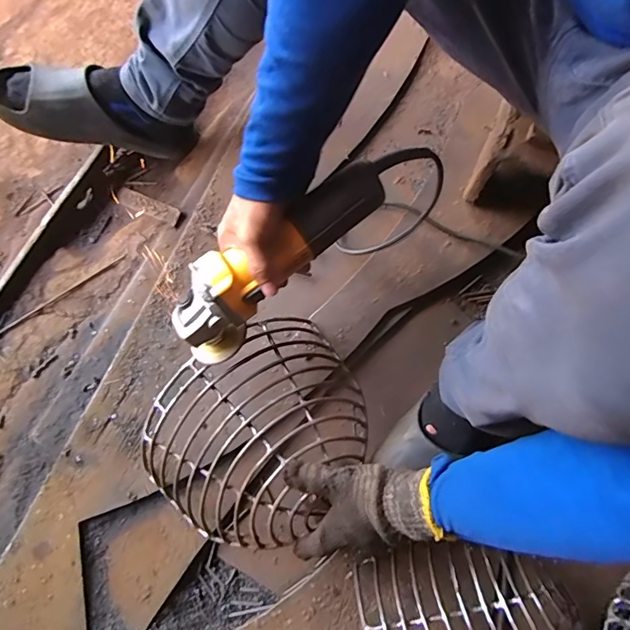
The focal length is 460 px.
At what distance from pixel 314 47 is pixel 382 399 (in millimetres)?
418

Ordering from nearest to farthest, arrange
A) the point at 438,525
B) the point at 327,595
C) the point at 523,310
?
the point at 523,310 → the point at 438,525 → the point at 327,595

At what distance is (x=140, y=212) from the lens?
2.252 ft

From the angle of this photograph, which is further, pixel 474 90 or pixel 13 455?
pixel 474 90

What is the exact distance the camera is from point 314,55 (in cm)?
35.2

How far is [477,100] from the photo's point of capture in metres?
0.695

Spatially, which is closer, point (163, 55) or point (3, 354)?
point (163, 55)

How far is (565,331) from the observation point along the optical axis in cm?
20.1

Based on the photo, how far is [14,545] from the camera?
21.51 inches

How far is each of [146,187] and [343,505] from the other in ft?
1.834

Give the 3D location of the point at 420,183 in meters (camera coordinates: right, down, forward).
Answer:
(0.154, -0.191, 0.669)

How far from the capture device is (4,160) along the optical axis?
748 mm

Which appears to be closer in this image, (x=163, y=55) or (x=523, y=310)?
(x=523, y=310)

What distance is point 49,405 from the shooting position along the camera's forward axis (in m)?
0.626

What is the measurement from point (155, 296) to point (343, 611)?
0.461m

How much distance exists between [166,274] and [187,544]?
350 millimetres

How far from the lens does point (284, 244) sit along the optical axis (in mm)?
459

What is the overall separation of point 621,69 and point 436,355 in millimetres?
389

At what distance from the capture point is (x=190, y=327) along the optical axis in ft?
1.565

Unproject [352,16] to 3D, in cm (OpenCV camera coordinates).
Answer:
(2.7, -21.8, 33.5)

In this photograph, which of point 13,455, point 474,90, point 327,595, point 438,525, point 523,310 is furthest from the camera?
point 474,90

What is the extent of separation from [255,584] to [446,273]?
0.471 m

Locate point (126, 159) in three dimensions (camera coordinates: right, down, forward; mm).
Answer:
(-304, -250, 739)
